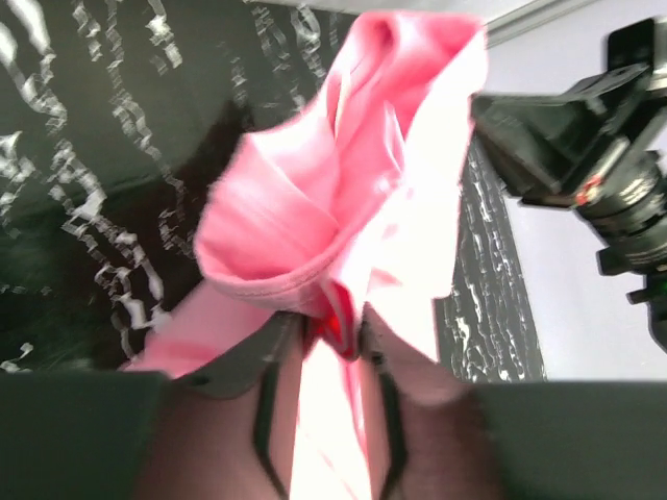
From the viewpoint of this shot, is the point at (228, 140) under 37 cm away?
Yep.
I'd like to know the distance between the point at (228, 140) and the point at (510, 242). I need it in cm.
About 52 cm.
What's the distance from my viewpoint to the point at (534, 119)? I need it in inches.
About 10 in.
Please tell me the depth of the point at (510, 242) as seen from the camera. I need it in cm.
About 64 cm.
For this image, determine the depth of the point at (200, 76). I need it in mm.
About 241 mm.
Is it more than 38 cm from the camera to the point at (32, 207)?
Nope.
